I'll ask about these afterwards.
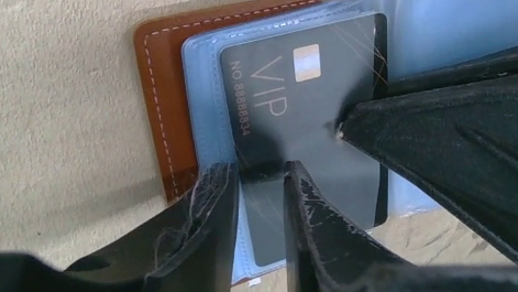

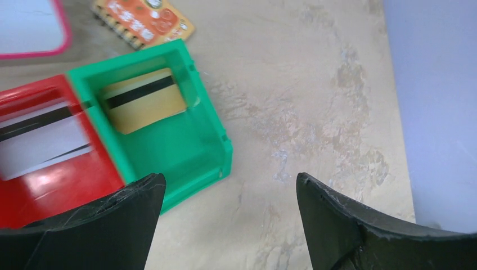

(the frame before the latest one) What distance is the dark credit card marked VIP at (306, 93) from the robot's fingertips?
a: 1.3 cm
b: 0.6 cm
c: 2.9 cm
c
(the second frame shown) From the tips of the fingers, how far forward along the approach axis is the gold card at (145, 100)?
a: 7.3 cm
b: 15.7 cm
b
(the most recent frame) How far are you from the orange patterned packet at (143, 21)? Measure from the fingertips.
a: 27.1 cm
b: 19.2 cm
a
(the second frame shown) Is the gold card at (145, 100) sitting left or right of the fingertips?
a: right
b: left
b
